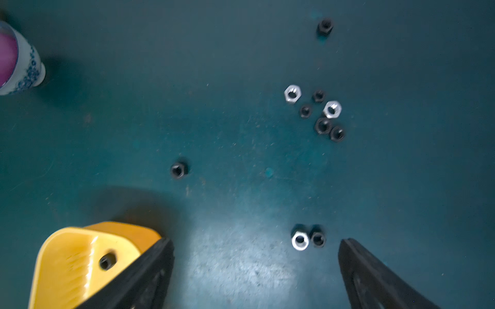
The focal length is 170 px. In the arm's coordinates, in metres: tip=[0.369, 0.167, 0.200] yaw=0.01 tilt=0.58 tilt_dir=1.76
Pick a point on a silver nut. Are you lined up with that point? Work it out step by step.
Silver nut: at (293, 91)
Going straight down, the gripper lands at: (263, 198)
Gap right in the picture ≈ 0.049 m
Gap up in the picture ≈ 0.164 m
Picture right, in the arm's axes = (cos(yaw), sin(yaw)) = (cos(0.01), sin(0.01)) = (1.000, 0.010)
Picture up, in the arm's axes = (-sin(yaw), cos(yaw)) = (-0.010, 1.000)
Move = gap right · picture right + gap up · picture up = 0.049 · (1.000, 0.010) + 0.164 · (-0.010, 1.000) = (0.047, 0.164) m
Goal = tip + move = (0.369, 0.167) + (0.047, 0.164) = (0.416, 0.331) m
Length of the move = √(0.047² + 0.164²) = 0.171 m
Lined up (within 0.02 m)? 0.171 ≥ 0.02, so no
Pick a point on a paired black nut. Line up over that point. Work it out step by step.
Paired black nut: at (325, 26)
Going straight down, the gripper lands at: (263, 198)
Gap right in the picture ≈ 0.103 m
Gap up in the picture ≈ 0.265 m
Picture right, in the arm's axes = (cos(yaw), sin(yaw)) = (cos(0.01), sin(0.01)) = (1.000, 0.010)
Picture up, in the arm's axes = (-sin(yaw), cos(yaw)) = (-0.010, 1.000)
Move = gap right · picture right + gap up · picture up = 0.103 · (1.000, 0.010) + 0.265 · (-0.010, 1.000) = (0.100, 0.266) m
Goal = tip + move = (0.369, 0.167) + (0.100, 0.266) = (0.469, 0.433) m
Length of the move = √(0.100² + 0.266²) = 0.284 m
Lined up before the move (within 0.02 m)? 0.284 ≥ 0.02, so no
